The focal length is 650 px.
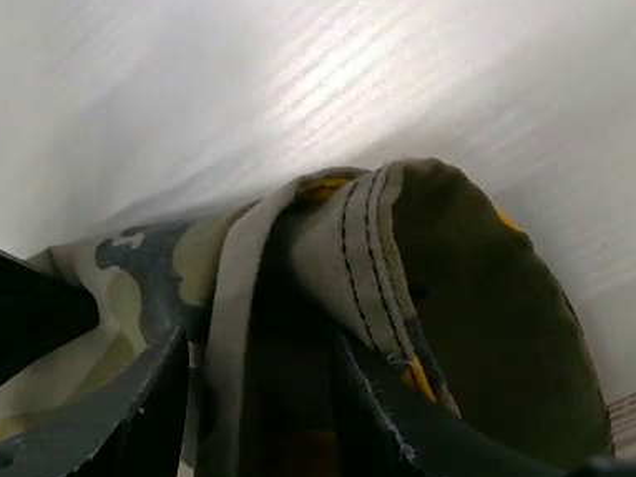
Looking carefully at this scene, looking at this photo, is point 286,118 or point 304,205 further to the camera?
point 286,118

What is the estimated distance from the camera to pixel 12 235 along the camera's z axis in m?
0.246

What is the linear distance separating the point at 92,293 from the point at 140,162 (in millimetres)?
48

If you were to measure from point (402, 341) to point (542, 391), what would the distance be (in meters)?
0.057

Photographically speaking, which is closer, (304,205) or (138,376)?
(138,376)

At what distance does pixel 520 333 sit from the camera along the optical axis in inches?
6.64

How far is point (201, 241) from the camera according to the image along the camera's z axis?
0.167 metres

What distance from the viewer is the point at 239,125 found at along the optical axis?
0.205 meters

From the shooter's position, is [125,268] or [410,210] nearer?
[410,210]

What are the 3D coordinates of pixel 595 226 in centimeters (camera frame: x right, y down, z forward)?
(7.0, -0.3, 17.1)

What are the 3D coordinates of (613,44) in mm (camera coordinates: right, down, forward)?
(72, -48, 166)

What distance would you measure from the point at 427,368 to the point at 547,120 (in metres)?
0.081

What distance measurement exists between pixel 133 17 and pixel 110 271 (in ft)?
0.282

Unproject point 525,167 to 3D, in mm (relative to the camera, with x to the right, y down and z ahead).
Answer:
(54, -19, 176)

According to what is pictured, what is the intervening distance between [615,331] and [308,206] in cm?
8.6

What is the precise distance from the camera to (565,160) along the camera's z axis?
0.172m

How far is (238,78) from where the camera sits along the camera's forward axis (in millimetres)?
203

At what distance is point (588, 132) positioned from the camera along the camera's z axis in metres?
0.170

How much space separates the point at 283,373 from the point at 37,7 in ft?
0.549

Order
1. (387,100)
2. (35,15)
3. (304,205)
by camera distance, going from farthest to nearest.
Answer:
(35,15) → (387,100) → (304,205)

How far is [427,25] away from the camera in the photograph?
0.181m

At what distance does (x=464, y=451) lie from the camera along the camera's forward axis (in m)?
0.078

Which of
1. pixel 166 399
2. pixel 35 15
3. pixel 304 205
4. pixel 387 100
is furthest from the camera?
pixel 35 15
